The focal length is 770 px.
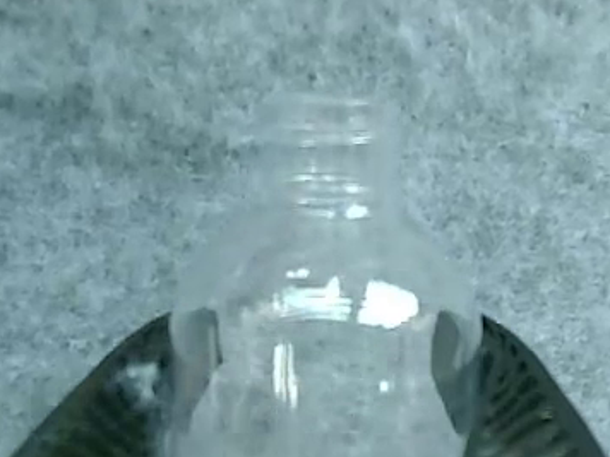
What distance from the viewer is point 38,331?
148mm

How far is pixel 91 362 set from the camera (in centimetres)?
15.0

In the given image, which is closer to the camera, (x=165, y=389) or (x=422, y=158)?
(x=165, y=389)

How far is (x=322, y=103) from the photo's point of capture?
15.2 centimetres

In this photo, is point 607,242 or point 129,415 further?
point 607,242

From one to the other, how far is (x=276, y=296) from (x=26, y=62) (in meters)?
0.063

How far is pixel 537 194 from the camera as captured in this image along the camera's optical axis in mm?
161

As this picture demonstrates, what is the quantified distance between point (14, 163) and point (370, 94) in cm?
6.9

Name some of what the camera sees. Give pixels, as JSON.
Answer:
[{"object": "clear bottle", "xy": [312, 411]}]

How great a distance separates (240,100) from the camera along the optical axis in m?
0.150

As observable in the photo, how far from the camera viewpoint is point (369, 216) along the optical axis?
0.147 m

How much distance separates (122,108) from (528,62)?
3.28 inches

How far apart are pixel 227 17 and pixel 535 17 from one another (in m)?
0.065

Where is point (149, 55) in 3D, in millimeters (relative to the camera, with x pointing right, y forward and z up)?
(-29, 147, 33)

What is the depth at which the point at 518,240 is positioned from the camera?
0.161 metres

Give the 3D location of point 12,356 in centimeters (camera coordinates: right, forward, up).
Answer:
(-5.3, 14.7, -2.3)

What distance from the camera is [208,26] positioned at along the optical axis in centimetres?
14.8
